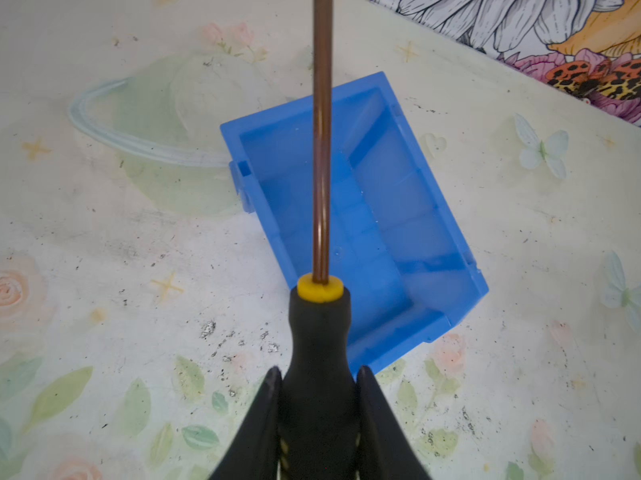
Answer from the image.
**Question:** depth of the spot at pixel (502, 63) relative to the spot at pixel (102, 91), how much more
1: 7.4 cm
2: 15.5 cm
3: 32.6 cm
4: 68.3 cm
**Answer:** 2

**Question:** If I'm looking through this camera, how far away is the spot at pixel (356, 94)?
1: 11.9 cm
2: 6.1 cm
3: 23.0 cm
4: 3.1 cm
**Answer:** 3

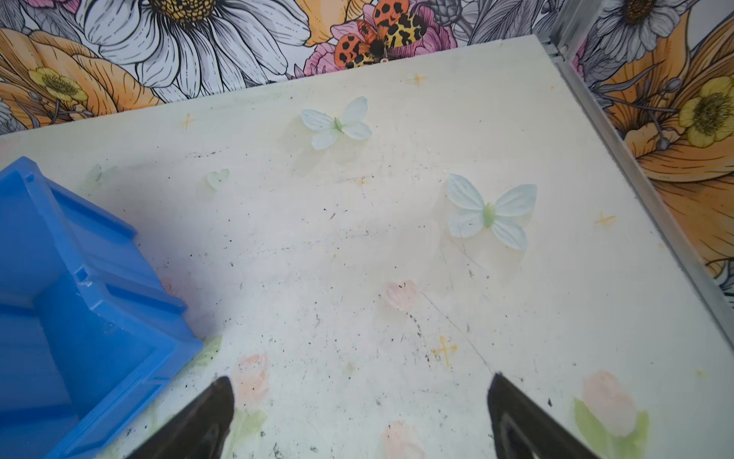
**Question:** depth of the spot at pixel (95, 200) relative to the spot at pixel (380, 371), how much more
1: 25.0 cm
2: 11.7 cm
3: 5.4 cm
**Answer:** 2

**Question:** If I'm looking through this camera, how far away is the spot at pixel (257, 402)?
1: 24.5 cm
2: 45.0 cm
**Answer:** 1

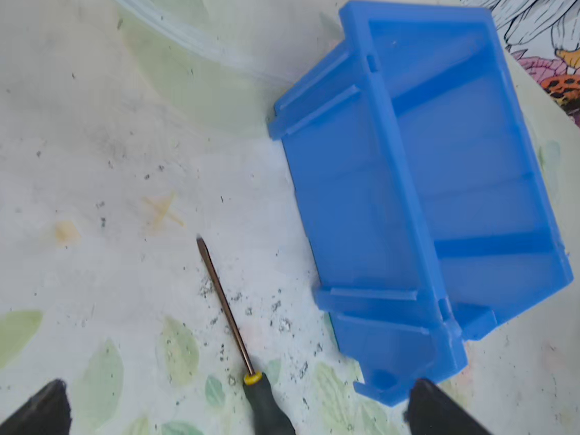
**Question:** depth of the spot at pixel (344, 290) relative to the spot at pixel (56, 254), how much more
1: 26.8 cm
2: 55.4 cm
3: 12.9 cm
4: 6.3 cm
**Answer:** 4

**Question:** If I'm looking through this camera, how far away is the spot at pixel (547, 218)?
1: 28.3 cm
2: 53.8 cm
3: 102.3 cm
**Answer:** 1

